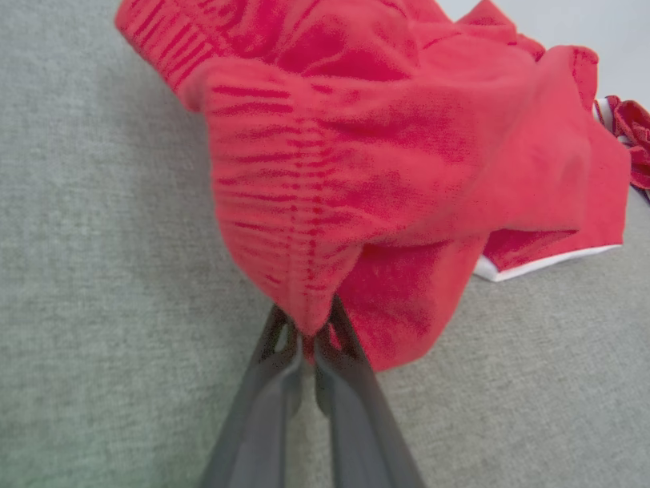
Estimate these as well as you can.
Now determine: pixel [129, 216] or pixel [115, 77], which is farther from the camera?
pixel [115, 77]
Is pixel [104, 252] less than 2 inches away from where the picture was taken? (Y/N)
N
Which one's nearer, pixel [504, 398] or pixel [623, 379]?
pixel [504, 398]
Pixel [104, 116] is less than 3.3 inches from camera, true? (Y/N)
N
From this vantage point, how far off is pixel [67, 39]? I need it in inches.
4.9 inches
